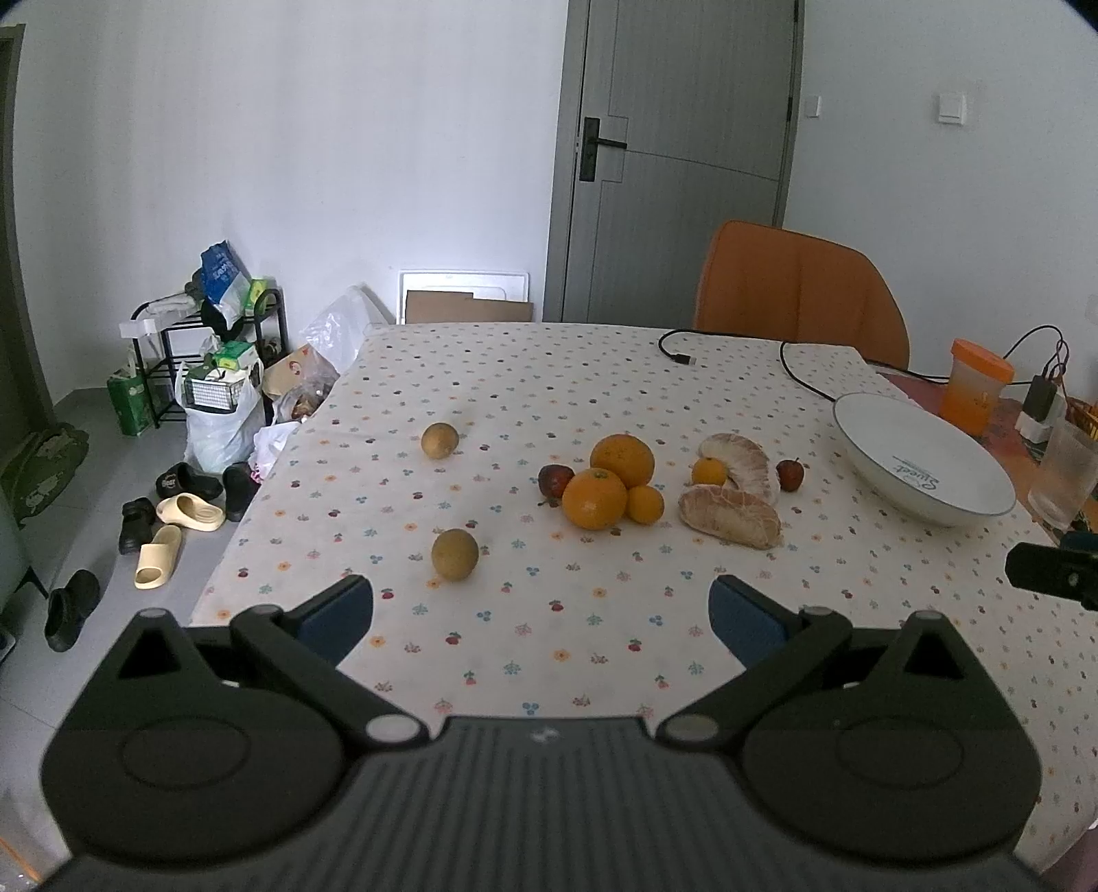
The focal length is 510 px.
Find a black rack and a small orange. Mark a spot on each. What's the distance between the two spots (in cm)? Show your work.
Black rack: pixel (272, 302), depth ≈ 165.7 cm
Small orange: pixel (592, 499), depth ≈ 30.2 cm
Difference across the image ≈ 122.0 cm
Depth difference = 165.7 - 30.2 = 135.5 cm
Total distance = sqrt(difference across the image^2 + depth difference^2) = sqrt(122.0^2 + 135.5^2) = 182.3 cm
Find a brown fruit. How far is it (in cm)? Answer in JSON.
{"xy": [790, 472], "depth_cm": 36.0}
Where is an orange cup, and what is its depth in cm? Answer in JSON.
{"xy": [978, 379], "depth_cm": 47.8}
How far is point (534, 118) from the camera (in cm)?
146.4
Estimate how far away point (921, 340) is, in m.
1.051
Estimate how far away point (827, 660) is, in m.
0.075
